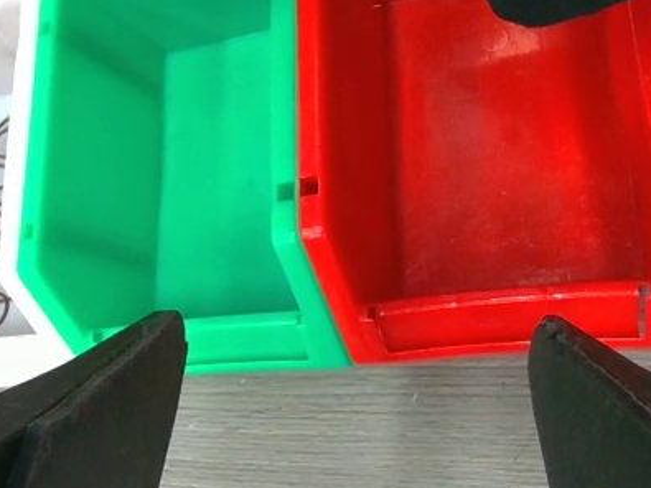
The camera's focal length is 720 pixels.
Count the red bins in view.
There is one red bin.
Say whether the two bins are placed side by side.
Yes, side by side.
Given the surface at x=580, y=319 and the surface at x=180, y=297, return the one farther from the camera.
The surface at x=180, y=297
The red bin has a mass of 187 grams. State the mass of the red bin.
The red bin has a mass of 187 grams.
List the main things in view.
Green bin, red bin, dark gripper fingers, grey wood-grain surface
